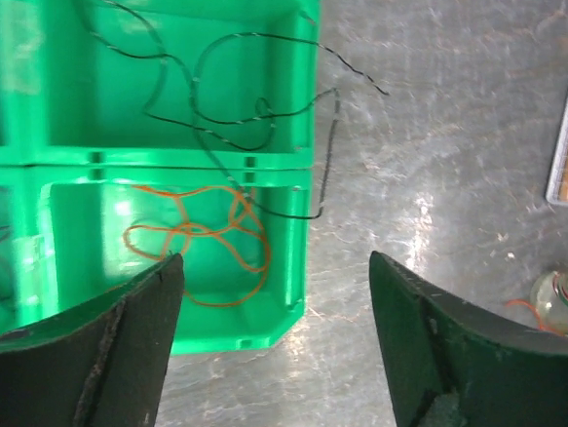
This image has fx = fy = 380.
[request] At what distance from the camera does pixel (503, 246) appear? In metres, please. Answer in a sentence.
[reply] Looking through the camera, pixel (503, 246) is about 0.392 m away.
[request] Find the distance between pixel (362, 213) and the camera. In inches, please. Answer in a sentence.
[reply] The range from the camera to pixel (362, 213) is 13.7 in.
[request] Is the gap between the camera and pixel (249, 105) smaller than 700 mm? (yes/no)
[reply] Yes.
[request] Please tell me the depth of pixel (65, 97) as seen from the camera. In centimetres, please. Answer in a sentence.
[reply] Seen from the camera, pixel (65, 97) lies at a depth of 23.8 cm.
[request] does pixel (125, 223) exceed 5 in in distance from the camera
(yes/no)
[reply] Yes.
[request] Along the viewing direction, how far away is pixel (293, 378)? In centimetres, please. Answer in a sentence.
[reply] The estimated depth of pixel (293, 378) from the camera is 35.9 cm.
